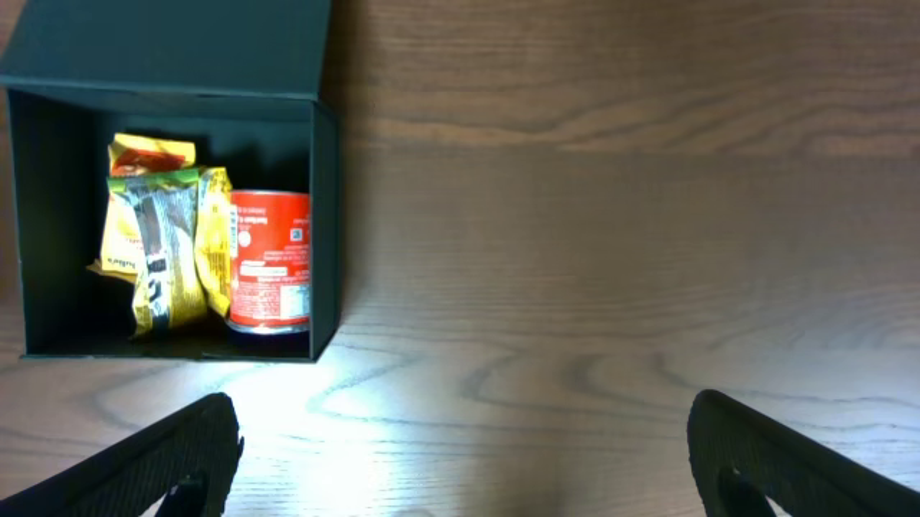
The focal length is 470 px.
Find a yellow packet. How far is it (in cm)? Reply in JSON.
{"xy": [212, 231], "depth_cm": 34.8}
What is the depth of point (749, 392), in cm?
43.6
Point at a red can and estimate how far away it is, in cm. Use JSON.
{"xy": [269, 217], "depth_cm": 32.9}
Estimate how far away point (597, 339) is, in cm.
42.1
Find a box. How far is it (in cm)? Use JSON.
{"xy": [196, 71], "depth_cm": 29.7}
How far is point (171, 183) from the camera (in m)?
0.344
